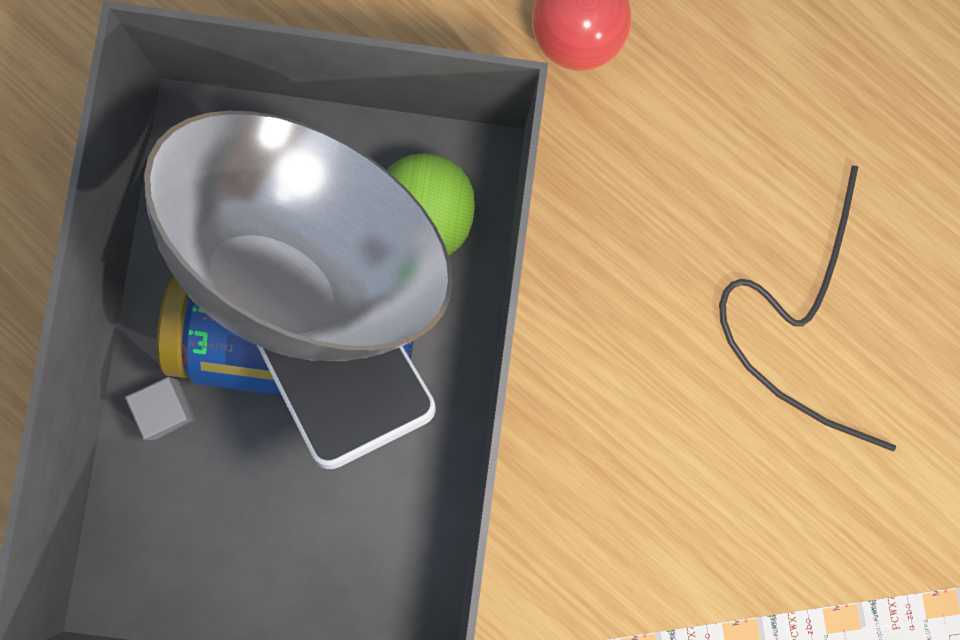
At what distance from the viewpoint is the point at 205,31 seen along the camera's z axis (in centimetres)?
64.1

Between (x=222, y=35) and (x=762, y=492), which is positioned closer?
(x=222, y=35)

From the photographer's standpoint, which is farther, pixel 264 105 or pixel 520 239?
pixel 264 105

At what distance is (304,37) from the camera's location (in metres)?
0.630

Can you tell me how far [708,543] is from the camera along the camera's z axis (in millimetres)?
719

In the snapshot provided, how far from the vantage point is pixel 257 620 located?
69.9 centimetres

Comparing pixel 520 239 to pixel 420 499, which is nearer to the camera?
pixel 520 239

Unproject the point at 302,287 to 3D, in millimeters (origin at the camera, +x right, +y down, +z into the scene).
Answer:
(-102, -19, 624)

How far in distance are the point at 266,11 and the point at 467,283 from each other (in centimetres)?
23.7

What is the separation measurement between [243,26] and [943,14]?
491 millimetres

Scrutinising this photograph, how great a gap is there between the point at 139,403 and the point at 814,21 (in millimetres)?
530

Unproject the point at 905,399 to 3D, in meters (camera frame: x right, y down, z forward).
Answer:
(0.289, 0.054, 0.736)

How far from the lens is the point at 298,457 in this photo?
713mm

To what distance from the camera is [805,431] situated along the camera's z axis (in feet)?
2.397

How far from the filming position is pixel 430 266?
0.631 metres

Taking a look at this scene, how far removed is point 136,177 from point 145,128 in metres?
0.034

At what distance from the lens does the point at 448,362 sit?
724 millimetres
